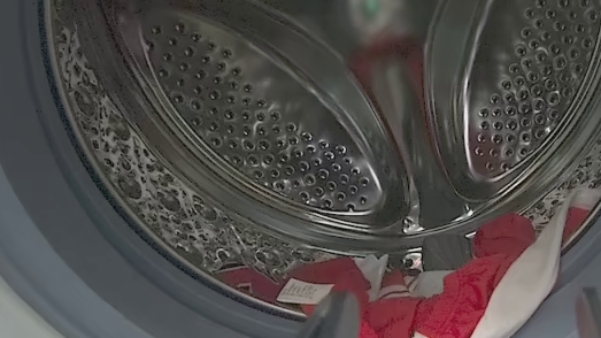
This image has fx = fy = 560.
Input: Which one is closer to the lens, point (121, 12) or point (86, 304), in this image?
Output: point (86, 304)
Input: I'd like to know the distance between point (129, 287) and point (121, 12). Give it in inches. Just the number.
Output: 13.6
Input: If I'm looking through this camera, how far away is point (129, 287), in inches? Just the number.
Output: 11.4
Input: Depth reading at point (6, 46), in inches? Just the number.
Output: 10.6
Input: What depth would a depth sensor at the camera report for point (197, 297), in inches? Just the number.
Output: 11.5
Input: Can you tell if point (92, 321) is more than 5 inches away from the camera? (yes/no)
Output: Yes
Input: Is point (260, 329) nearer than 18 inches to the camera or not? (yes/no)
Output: Yes
